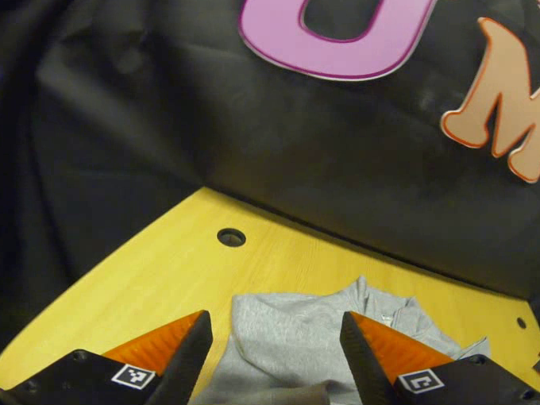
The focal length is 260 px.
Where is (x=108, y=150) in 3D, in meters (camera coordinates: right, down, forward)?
(-0.296, -0.110, 0.389)

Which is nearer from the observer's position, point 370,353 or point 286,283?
point 370,353

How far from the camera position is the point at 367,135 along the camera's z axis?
0.35 metres

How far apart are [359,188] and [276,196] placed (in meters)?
0.15

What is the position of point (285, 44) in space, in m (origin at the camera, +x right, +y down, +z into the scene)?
(0.018, -0.247, 0.285)

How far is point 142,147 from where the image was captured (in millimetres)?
414

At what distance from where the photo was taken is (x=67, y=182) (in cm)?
39.0

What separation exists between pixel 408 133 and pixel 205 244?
1.261ft

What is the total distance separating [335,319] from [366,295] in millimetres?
90

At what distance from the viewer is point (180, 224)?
1.470 ft

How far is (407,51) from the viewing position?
0.24m

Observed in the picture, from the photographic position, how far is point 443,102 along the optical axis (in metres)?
0.27

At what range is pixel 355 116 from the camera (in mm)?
336

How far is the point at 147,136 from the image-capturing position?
40.9 cm

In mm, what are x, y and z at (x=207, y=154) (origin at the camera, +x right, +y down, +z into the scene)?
(-115, -101, 451)

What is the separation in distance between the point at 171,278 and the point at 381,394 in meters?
0.33

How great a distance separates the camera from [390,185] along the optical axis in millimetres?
385

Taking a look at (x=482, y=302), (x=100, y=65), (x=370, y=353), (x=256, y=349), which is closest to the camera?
(x=370, y=353)

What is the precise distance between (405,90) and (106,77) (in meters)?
0.46

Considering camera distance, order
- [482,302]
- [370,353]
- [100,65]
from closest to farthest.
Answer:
[370,353], [100,65], [482,302]

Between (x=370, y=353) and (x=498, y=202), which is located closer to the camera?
(x=370, y=353)

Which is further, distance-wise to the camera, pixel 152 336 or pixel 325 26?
pixel 325 26

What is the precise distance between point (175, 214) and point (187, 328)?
1.253ft
